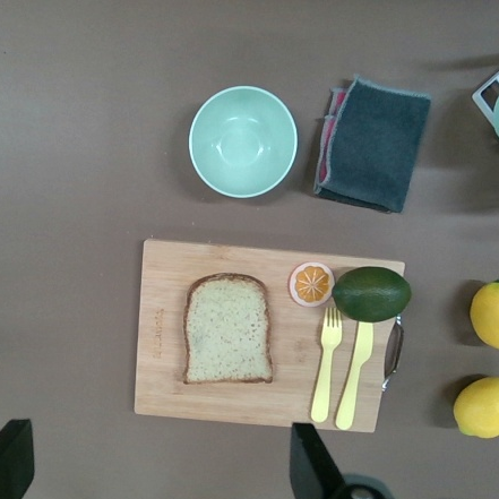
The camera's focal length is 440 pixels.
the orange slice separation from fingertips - 42.1 centimetres.
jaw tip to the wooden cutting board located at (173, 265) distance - 39.8 centimetres.
